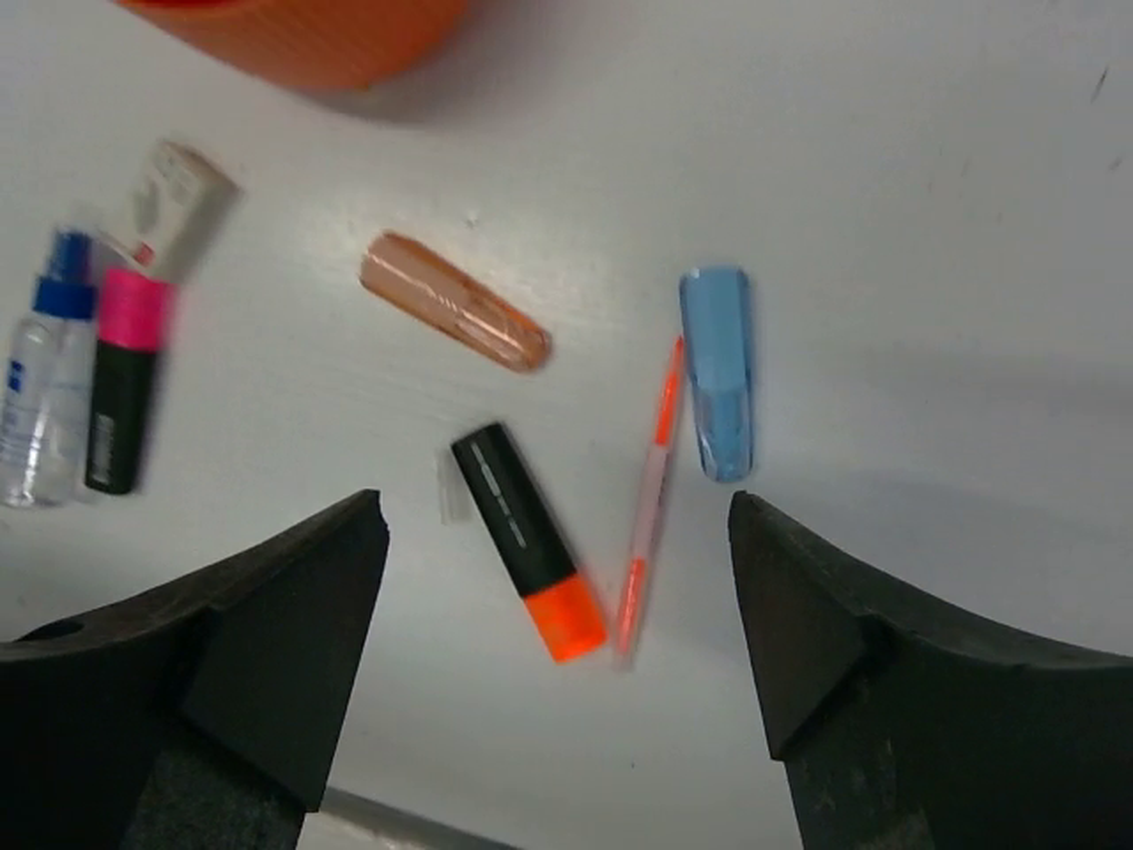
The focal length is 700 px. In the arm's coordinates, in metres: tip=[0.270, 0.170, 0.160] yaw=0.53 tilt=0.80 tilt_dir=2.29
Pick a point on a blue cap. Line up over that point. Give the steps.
Blue cap: pixel (717, 291)
Going straight down, the gripper lands at: (634, 436)
Offset right in the image ~ 0.033 m
Offset up in the image ~ 0.058 m
Image right, in the arm's axes = (cos(yaw), sin(yaw)) = (cos(0.53), sin(0.53)) = (0.863, 0.506)
Image up, in the arm's axes = (-sin(yaw), cos(yaw)) = (-0.506, 0.863)
Move = offset right * image right + offset up * image up = 0.033 * (0.863, 0.506) + 0.058 * (-0.506, 0.863) = (-0.001, 0.067) m
Goal = tip + move = (0.270, 0.170) + (-0.001, 0.067) = (0.269, 0.237) m
Length of the move = sqrt((-0.001)**2 + 0.067**2) = 0.067 m
Lined up to begin with (within 0.02 m)? 0.067 >= 0.02, so no
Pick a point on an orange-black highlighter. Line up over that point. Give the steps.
Orange-black highlighter: pixel (556, 594)
Going straight down, the gripper lands at: (634, 436)
Offset right in the image ~ -0.031 m
Offset up in the image ~ -0.064 m
Image right, in the arm's axes = (cos(yaw), sin(yaw)) = (cos(0.53), sin(0.53)) = (0.863, 0.506)
Image up, in the arm's axes = (-sin(yaw), cos(yaw)) = (-0.506, 0.863)
Move = offset right * image right + offset up * image up = -0.031 * (0.863, 0.506) + (-0.064) * (-0.506, 0.863) = (0.006, -0.071) m
Goal = tip + move = (0.270, 0.170) + (0.006, -0.071) = (0.276, 0.099) m
Length of the move = sqrt(0.006**2 + (-0.071)**2) = 0.071 m
Lined up to begin with (within 0.02 m)? 0.071 >= 0.02, so no
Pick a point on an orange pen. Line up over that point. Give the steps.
Orange pen: pixel (650, 500)
Going straight down, the gripper lands at: (634, 436)
Offset right in the image ~ 0.007 m
Offset up in the image ~ -0.026 m
Image right, in the arm's axes = (cos(yaw), sin(yaw)) = (cos(0.53), sin(0.53)) = (0.863, 0.506)
Image up, in the arm's axes = (-sin(yaw), cos(yaw)) = (-0.506, 0.863)
Move = offset right * image right + offset up * image up = 0.007 * (0.863, 0.506) + (-0.026) * (-0.506, 0.863) = (0.019, -0.019) m
Goal = tip + move = (0.270, 0.170) + (0.019, -0.019) = (0.289, 0.151) m
Length of the move = sqrt(0.019**2 + (-0.019)**2) = 0.027 m
Lined up to begin with (within 0.02 m)? 0.027 >= 0.02, so no
